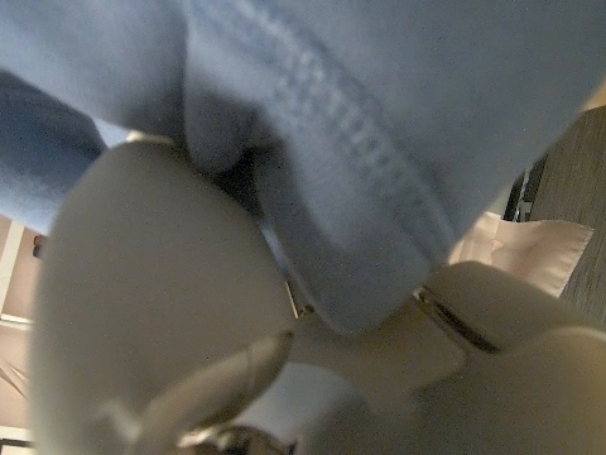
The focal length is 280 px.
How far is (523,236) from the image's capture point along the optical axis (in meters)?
0.639

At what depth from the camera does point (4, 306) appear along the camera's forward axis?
36.3cm

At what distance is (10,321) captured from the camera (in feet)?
1.200

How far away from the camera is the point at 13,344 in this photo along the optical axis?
14.46 inches

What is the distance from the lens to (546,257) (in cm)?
58.0

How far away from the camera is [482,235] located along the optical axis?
640 millimetres

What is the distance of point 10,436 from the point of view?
1.204ft

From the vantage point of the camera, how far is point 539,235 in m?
0.613

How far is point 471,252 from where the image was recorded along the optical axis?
633mm
